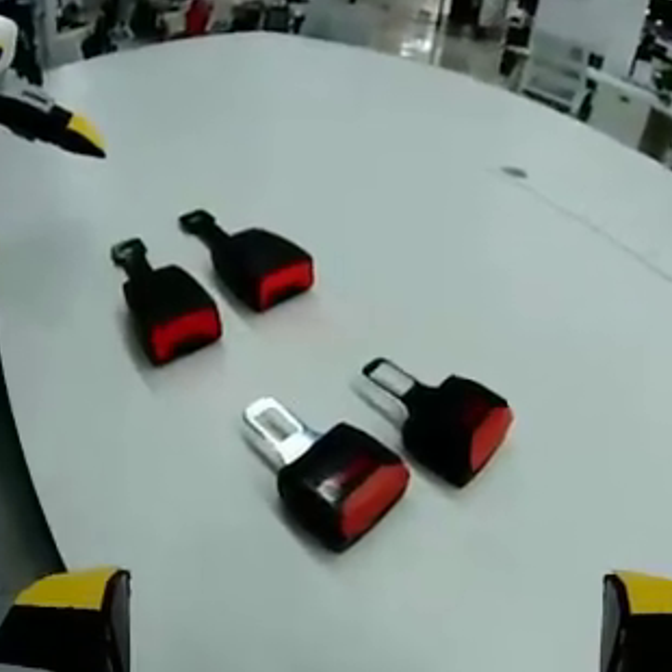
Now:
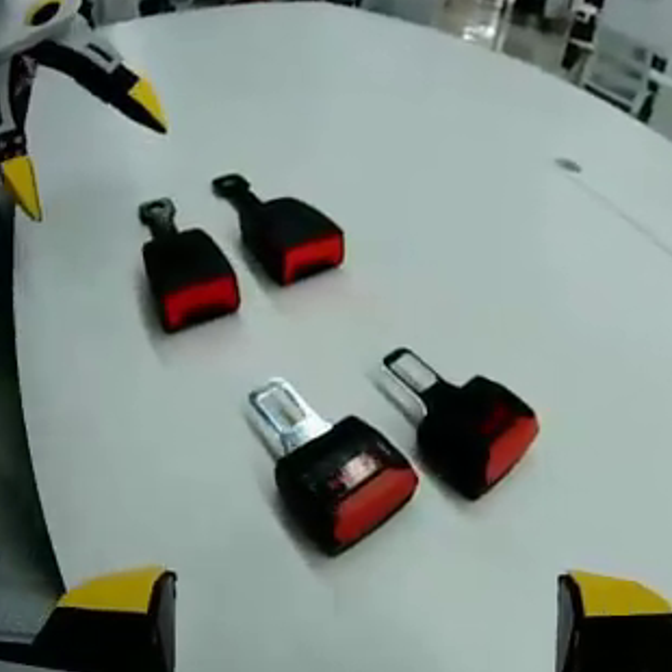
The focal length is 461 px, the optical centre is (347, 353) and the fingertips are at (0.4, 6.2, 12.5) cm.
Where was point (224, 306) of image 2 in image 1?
[207, 336]
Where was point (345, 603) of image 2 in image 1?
[352, 598]
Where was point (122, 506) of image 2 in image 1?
[131, 528]
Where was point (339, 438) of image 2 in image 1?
[333, 444]
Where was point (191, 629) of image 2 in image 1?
[210, 636]
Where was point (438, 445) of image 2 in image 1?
[423, 442]
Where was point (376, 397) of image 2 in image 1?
[359, 405]
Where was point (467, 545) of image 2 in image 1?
[459, 531]
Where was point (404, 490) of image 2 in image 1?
[397, 486]
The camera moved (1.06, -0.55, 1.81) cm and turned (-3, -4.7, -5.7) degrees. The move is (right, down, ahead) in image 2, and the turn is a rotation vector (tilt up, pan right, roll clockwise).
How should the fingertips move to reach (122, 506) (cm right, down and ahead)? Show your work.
Match in image 1: (131, 528)
Lens distortion: large, but it has little effect on this depth
With the camera's turn undone = (131, 528) rotated by (3, 4.7, 5.7) degrees = (165, 476)
Parallax in x = 165 - 122 = 43 px
Pixels from centre = 165 - 347 = -182 px
Depth = (focal length × move right - pixels from centre × move ahead) / parallax = (461 × 1.06 - (-182) × 1.81) / 43 = (488.66 - (-329.42)) / 43 = 818.08 / 43 = 19.0 cm
Right of the camera ≈ -10.6 cm
Down from the camera ≈ 7.2 cm
From the fingertips = (right, down, depth) - fingertips = (-10.6, 7.2, 19.0) - (0.4, 6.2, 12.5) = (-11.0, 1.0, 6.5) cm
Would the fingertips close on that exact spot? no
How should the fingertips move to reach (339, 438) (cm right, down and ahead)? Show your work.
Match in image 1: (333, 444)
Lens distortion: small
With the camera's turn undone = (333, 444) rotated by (3, 4.7, 5.7) degrees = (363, 419)
Parallax in x = 363 - 339 = 24 px
Pixels from centre = 363 - 347 = 16 px
Depth = (focal length × move right - pixels from centre × move ahead) / parallax = (461 × 1.06 - 16 × 1.81) / 24 = (488.66 - 28.96) / 24 = 459.7 / 24 = 19.2 cm
Right of the camera = (x - centre x) × depth / focal length = (339 - 347) × 19.2 / 461 = -0.3 cm
Down from the camera = (y - centre y) × depth / focal length = (438 - 353) × 19.2 / 461 = 3.5 cm
From the fingertips = (right, down, depth) - fingertips = (-0.3, 3.5, 19.2) - (0.4, 6.2, 12.5) = (-0.7, -2.7, 6.7) cm
Would the fingertips close on that exact spot? no
